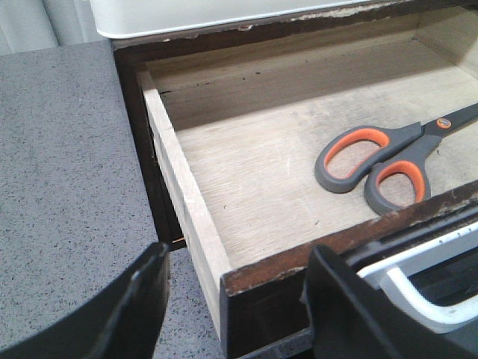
Which way should the gripper move sideways to get away from the scissors seen at (404,151), left or right?
=> left
With the scissors seen at (404,151) as the goal, is the required motion of the drawer seen at (243,116) to the left or to the right in the image?
=> right
